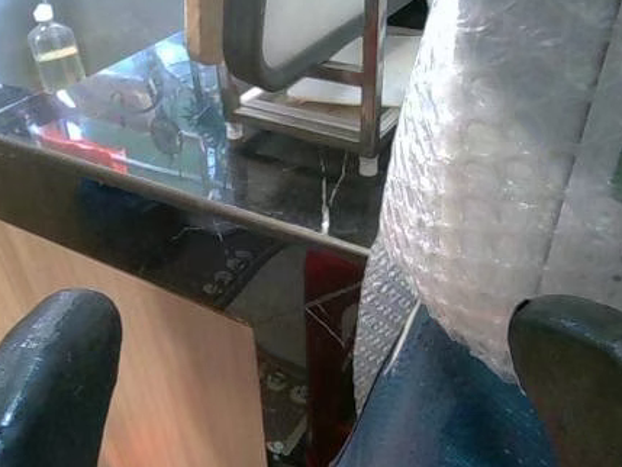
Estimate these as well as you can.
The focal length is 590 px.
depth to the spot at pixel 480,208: 13 cm.
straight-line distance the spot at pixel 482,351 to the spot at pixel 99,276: 45 cm.
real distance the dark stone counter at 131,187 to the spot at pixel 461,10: 35 cm.
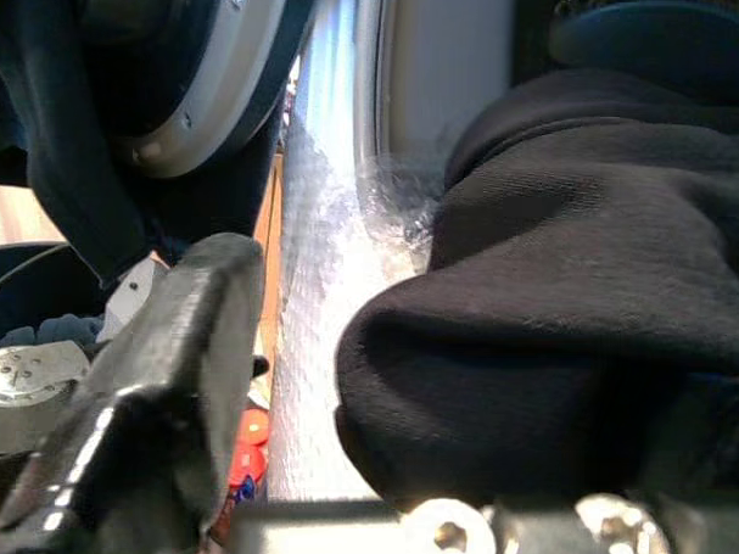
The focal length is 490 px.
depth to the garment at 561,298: 7 cm.
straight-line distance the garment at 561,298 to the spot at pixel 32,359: 32 cm.
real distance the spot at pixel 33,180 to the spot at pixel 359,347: 28 cm.
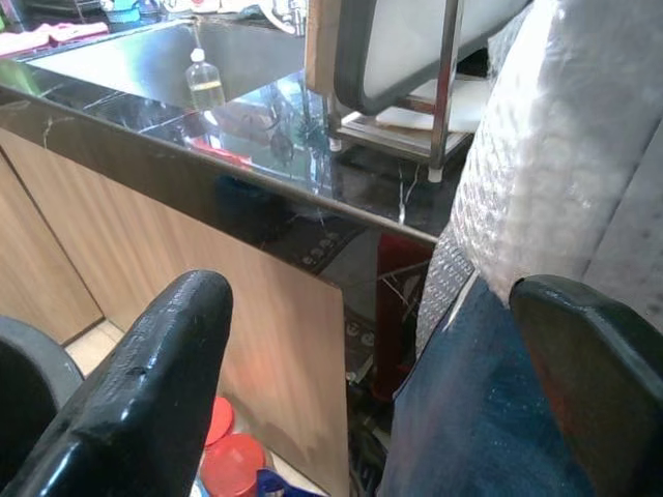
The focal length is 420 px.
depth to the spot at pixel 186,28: 108 cm.
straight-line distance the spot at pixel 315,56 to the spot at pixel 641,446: 31 cm.
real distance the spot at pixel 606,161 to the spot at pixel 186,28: 122 cm.
